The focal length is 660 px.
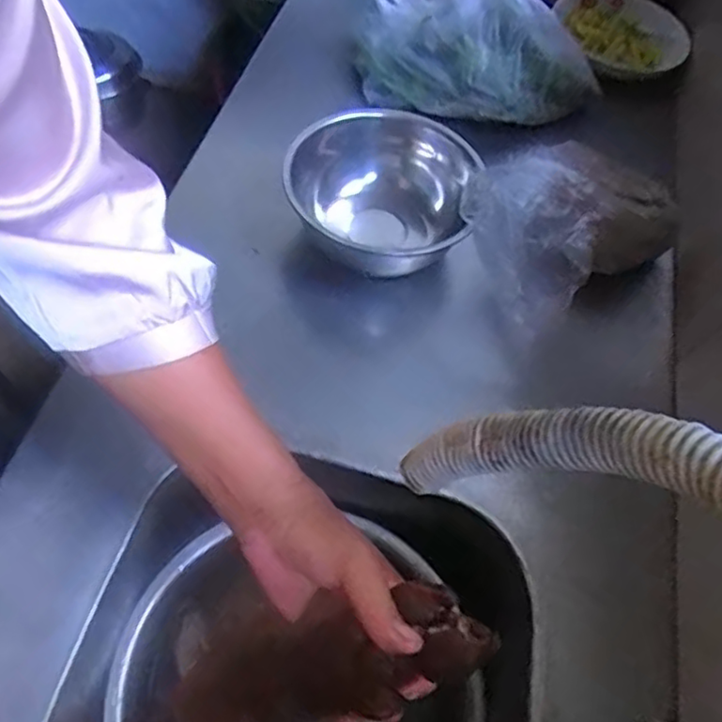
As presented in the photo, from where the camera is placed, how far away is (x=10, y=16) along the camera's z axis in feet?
0.812

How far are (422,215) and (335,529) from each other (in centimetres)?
39.0

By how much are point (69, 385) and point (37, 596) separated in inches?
6.19

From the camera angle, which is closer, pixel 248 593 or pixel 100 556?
pixel 100 556

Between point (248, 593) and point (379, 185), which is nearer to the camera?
point (248, 593)

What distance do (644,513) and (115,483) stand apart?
383mm

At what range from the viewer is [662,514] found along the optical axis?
463 mm

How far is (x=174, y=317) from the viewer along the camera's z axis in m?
0.363

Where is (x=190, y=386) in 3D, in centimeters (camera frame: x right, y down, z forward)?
(-10.0, 1.5, 37.9)

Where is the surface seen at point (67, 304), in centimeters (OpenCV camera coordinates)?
(-16.3, -3.1, 35.2)

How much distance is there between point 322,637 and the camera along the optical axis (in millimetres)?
559

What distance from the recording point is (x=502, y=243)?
0.568 m

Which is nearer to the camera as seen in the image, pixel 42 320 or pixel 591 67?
pixel 42 320

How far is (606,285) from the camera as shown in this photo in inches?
22.46

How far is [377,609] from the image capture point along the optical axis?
339 mm

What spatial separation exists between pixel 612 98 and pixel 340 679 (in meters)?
0.670

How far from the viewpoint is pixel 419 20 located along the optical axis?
70.9cm

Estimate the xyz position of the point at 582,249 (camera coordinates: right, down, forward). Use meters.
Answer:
(0.185, -0.094, 0.559)

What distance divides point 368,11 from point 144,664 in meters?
0.721

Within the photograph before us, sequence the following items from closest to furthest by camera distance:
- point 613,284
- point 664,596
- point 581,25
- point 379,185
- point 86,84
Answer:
point 86,84 → point 664,596 → point 613,284 → point 379,185 → point 581,25

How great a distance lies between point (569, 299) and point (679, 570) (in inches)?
8.88

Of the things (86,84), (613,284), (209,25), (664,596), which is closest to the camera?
(86,84)

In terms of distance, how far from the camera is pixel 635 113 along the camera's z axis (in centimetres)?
74.2
